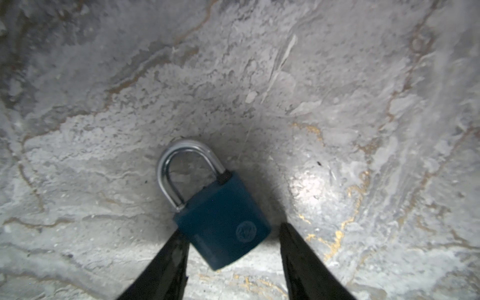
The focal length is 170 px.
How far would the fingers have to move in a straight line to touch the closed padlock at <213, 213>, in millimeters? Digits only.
26
